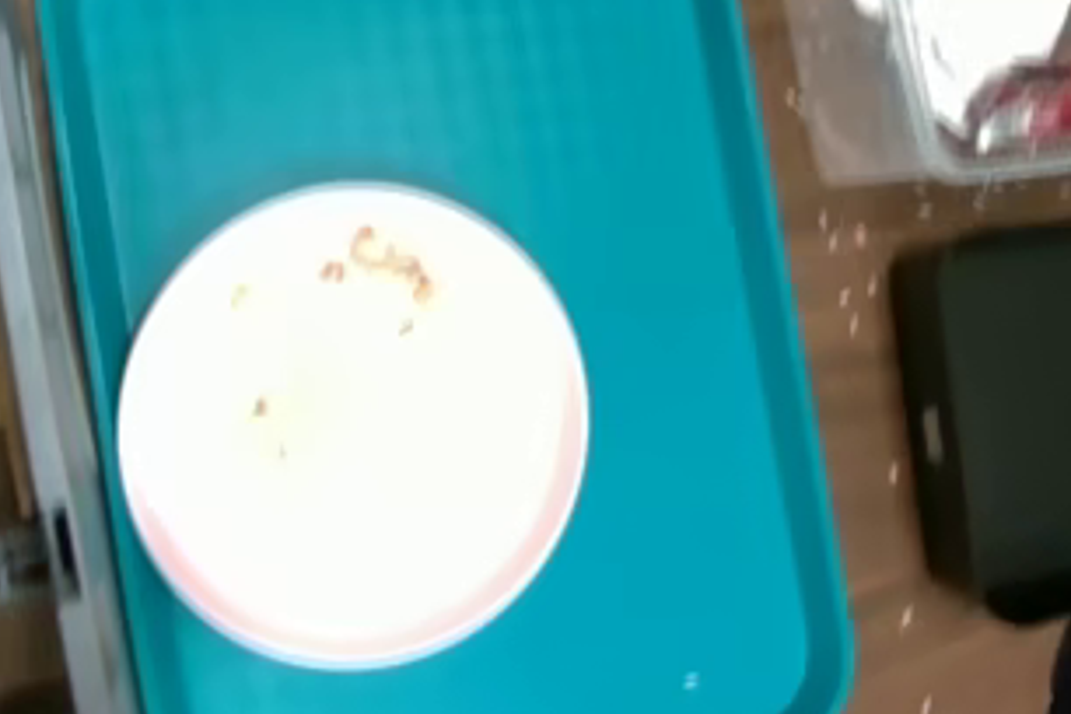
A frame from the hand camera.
How wide should I open the fingers to get around the white bowl, in inches? A rough figure will do. Answer: roughly 7 in
How far is the white bowl from me, looking through this camera, in inches? A rough figure will do. Answer: roughly 18 in
For this image, determine the depth of the teal tray. (Unit: inches) A rough figure will do. Answer: roughly 20 in
